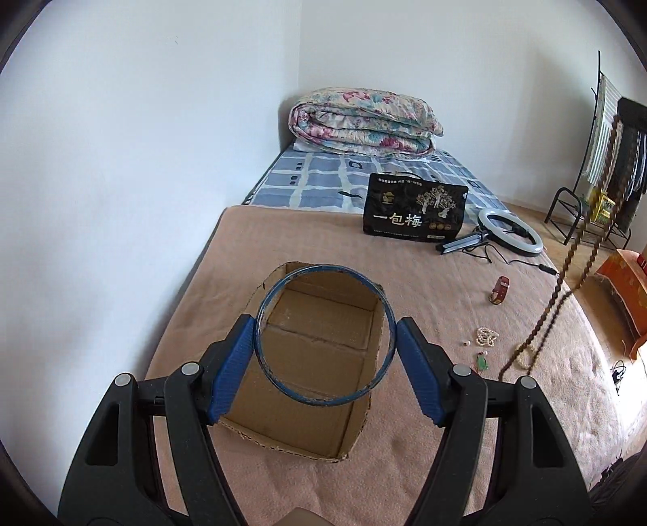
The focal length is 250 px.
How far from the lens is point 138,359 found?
0.918ft

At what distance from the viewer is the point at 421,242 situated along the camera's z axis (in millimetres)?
565

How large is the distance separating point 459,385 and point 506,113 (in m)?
2.044

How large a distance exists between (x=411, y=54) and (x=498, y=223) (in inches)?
47.56

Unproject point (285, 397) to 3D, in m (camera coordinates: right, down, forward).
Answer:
(-0.049, 0.179, 0.275)

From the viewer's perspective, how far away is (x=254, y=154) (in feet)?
2.502

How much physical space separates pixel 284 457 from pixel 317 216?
1.698 feet

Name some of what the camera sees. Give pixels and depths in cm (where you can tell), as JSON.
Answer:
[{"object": "open cardboard box", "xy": [360, 419], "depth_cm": 21.9}, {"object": "red watch", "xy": [501, 289], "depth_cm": 39.1}, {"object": "cream bracelet", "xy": [525, 358]}, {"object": "green pendant", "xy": [482, 363], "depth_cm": 31.4}, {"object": "black printed bag", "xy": [415, 212], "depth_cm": 52.5}, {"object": "folded floral quilt", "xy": [363, 121], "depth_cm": 102.3}]

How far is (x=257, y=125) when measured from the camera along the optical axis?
746 mm

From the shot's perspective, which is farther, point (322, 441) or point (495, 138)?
point (495, 138)

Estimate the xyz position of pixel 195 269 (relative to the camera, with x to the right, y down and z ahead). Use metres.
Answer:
(-0.268, 0.030, 0.471)

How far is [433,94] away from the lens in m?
1.263

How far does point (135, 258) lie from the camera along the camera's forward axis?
0.936 ft

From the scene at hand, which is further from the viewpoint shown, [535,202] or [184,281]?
[535,202]

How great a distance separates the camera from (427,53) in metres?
1.081

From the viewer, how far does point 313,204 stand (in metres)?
0.689

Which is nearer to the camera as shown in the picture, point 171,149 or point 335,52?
point 171,149

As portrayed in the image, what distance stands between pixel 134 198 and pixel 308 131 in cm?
92.2
